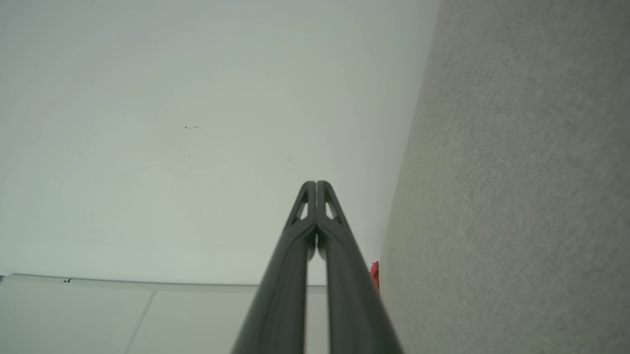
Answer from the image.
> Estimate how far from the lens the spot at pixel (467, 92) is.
0.216 m
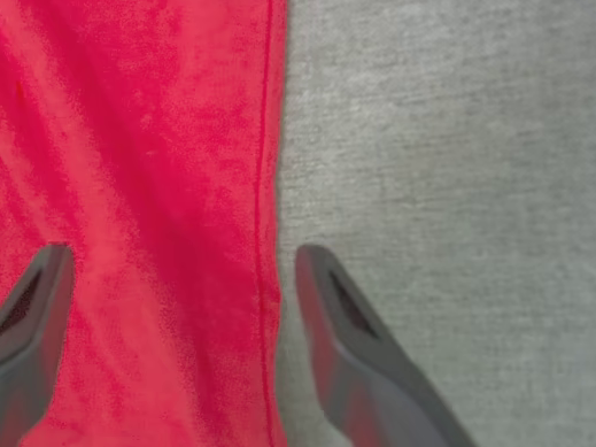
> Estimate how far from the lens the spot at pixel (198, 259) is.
0.145 m
